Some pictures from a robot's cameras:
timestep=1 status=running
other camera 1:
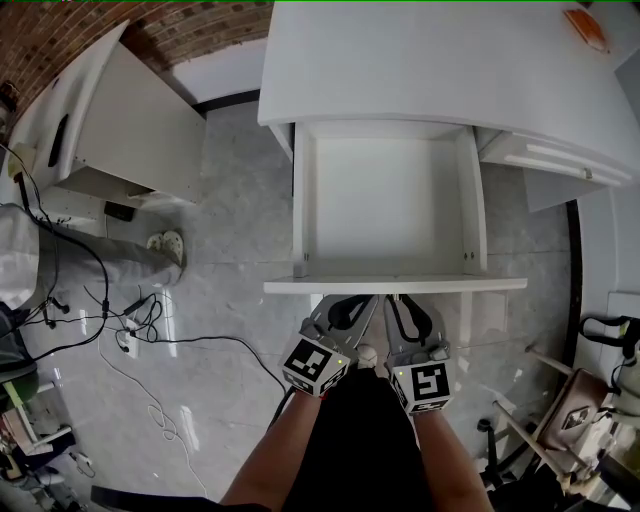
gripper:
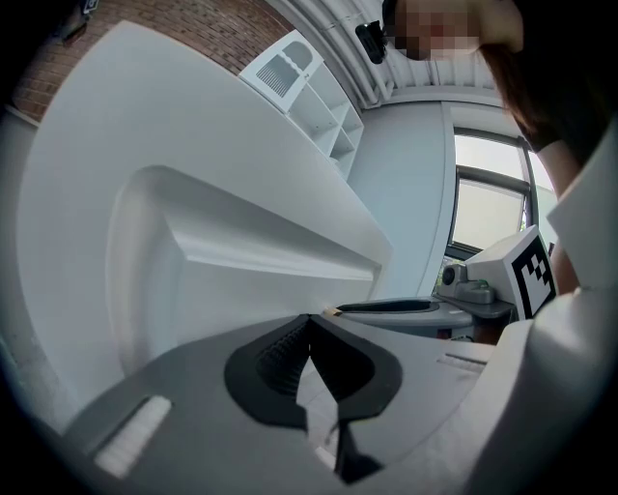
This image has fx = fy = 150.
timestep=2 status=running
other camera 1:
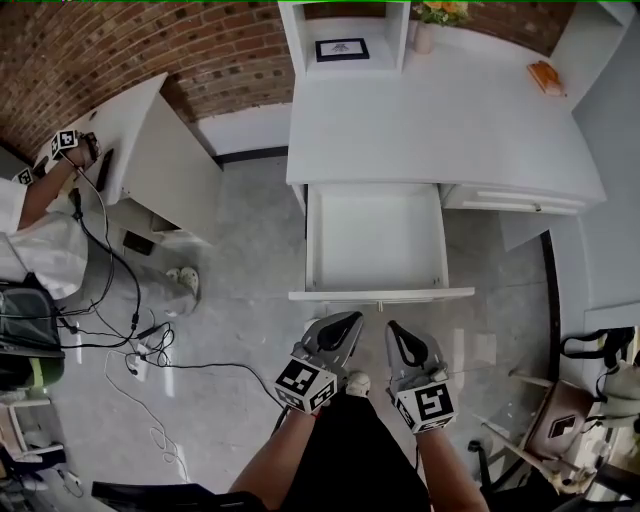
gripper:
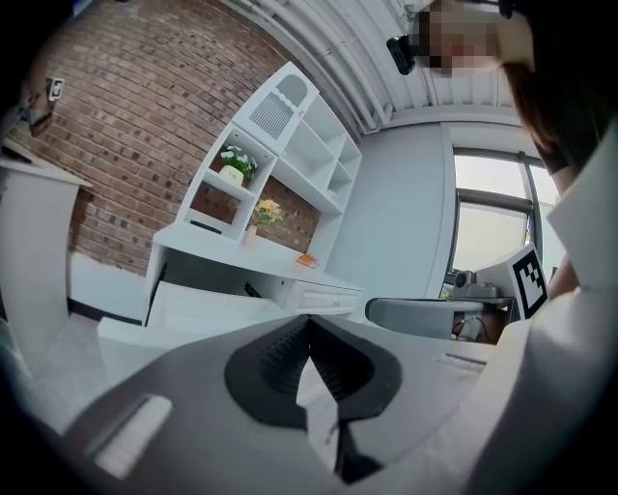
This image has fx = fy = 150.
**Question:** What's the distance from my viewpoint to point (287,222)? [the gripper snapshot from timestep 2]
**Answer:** around 121.8 cm

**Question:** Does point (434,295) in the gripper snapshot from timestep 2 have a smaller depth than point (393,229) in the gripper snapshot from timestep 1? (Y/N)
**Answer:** Y

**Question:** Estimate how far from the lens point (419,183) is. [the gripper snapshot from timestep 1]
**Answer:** around 104.4 cm

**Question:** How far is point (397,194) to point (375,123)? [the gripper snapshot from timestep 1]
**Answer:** around 111.6 cm

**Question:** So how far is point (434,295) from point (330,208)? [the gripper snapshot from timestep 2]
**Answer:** around 105.0 cm

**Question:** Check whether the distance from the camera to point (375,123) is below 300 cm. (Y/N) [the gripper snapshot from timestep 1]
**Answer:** Y

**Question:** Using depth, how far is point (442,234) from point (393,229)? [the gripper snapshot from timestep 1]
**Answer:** around 39.4 cm

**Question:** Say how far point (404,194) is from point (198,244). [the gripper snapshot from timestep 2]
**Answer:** around 155.3 cm

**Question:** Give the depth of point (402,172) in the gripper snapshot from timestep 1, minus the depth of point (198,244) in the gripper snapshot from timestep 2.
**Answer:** 82.2 cm

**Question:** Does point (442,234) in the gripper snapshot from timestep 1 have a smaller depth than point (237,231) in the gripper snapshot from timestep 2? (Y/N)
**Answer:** N

